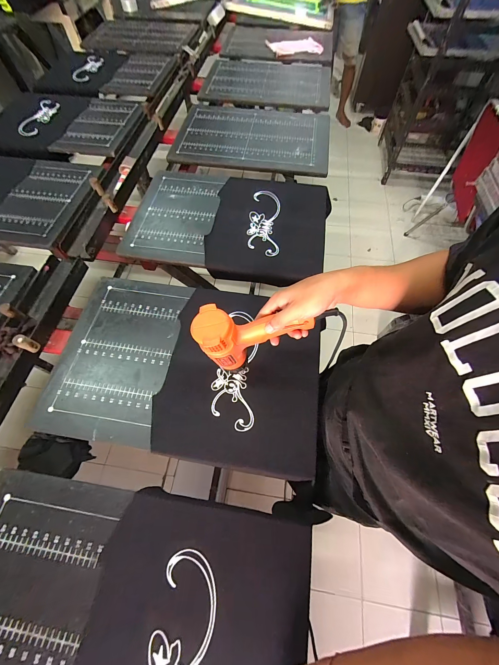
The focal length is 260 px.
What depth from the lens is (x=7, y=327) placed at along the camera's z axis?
60.1cm

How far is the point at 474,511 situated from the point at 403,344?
18.1 cm

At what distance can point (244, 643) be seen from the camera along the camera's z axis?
1.344 ft

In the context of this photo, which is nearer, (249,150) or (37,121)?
(249,150)

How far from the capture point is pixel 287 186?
2.962 ft

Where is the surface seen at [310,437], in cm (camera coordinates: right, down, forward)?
(12.2, 21.1, 51.8)

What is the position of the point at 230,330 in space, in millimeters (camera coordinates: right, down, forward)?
(-28, -3, 380)

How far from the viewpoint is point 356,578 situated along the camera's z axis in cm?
115.6

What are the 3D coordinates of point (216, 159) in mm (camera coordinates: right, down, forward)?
(-127, -667, 993)

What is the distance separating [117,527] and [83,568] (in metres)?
0.073

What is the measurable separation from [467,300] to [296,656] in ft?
1.943

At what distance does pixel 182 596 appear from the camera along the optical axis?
419 mm

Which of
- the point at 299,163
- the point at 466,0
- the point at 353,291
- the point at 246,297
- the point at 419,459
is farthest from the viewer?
the point at 466,0

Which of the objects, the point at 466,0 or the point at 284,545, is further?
the point at 466,0

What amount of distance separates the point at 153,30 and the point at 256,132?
149.4 centimetres

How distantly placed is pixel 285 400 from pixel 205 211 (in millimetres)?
662

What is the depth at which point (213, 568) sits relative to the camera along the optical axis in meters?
0.437

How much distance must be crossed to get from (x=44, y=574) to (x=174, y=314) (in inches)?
20.79

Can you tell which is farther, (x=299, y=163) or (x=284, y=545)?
(x=299, y=163)

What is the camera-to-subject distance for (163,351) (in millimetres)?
614

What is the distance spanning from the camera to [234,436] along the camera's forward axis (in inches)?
20.64

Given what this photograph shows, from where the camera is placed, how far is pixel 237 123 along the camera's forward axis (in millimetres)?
1110

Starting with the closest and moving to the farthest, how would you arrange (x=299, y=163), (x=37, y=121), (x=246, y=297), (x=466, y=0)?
1. (x=246, y=297)
2. (x=299, y=163)
3. (x=37, y=121)
4. (x=466, y=0)
